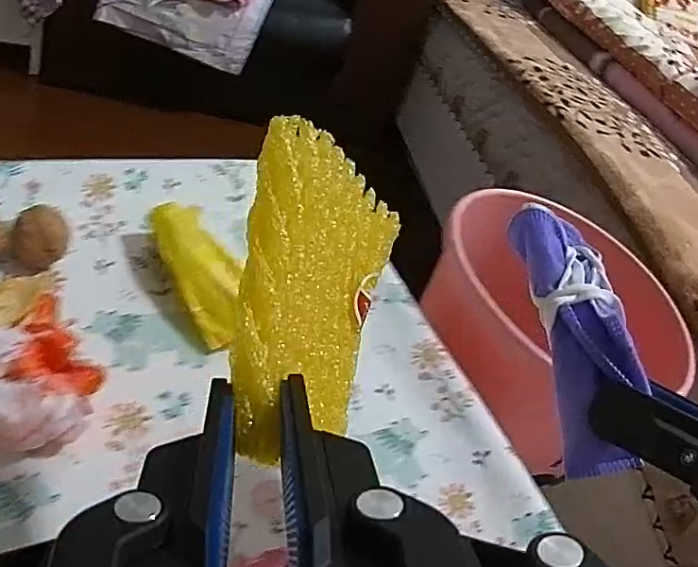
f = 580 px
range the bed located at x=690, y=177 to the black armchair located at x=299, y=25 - 92 cm
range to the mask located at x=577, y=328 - 18 cm
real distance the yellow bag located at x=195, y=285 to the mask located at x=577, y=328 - 20 cm
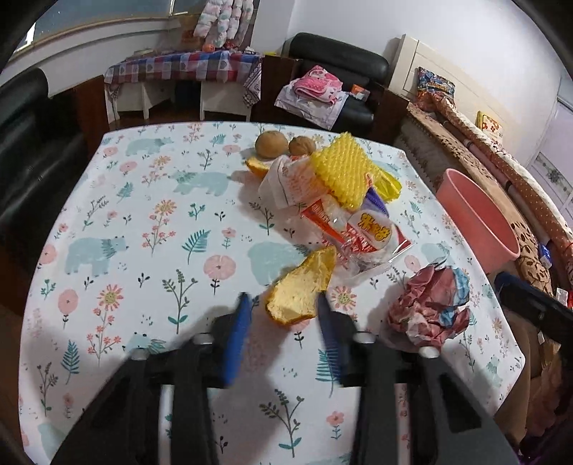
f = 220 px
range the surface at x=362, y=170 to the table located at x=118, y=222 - 22 cm
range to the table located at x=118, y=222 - 15 cm
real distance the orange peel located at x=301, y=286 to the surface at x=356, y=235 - 7 cm
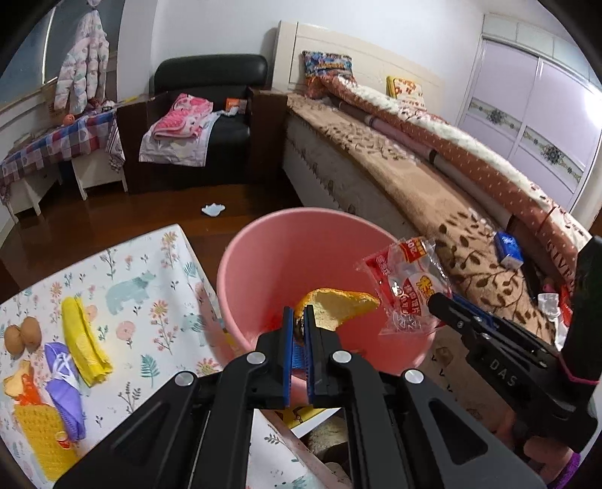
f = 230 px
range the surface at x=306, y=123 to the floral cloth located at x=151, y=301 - 93 cm
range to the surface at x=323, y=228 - 30 cm
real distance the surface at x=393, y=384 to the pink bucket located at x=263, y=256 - 22 cm
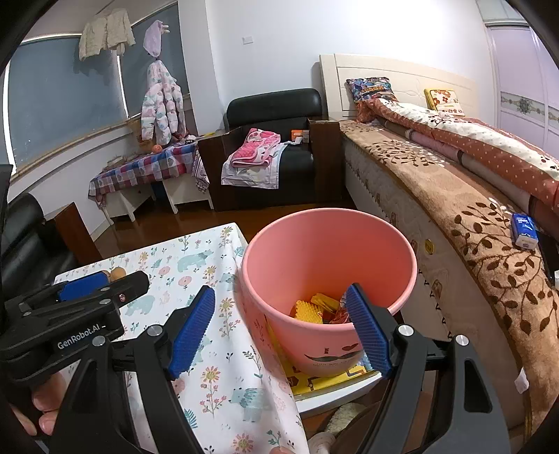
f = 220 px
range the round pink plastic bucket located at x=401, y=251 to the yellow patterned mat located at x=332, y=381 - 26 cm
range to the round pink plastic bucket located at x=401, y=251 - 26 cm
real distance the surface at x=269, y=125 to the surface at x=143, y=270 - 154 cm
